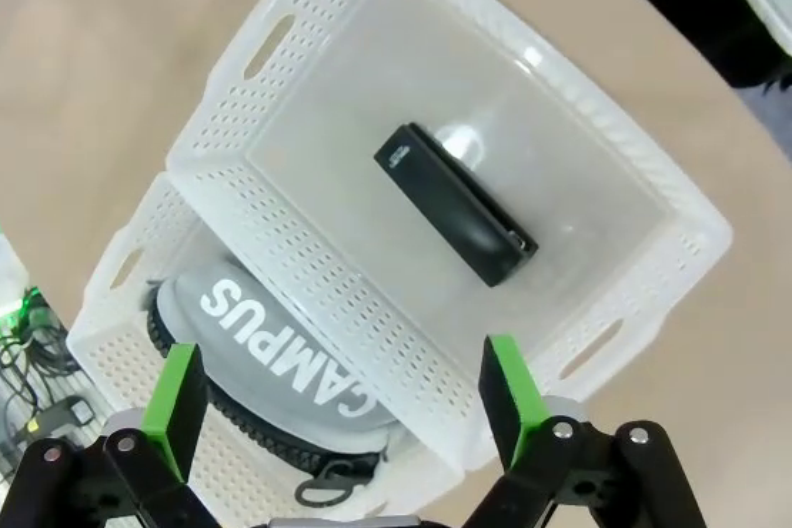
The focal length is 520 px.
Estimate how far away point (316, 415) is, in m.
0.33
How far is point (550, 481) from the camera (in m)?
0.08
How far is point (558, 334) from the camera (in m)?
0.32
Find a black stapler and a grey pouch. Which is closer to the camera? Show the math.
Black stapler: at (457, 204), depth ≈ 29.7 cm
Grey pouch: at (278, 363), depth ≈ 36.0 cm
Depths: 29.7 < 36.0
Closer to the camera: black stapler
